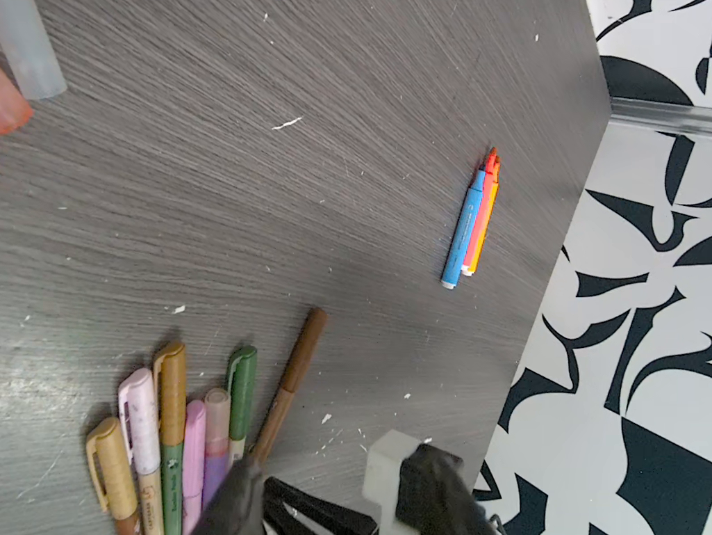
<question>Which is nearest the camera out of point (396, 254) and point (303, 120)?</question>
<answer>Point (303, 120) is closer.</answer>
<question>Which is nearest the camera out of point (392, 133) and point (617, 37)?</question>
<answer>Point (392, 133) is closer.</answer>
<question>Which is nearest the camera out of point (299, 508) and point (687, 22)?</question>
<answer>Point (299, 508) is closer.</answer>
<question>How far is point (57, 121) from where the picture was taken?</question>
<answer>7.0 in.</answer>
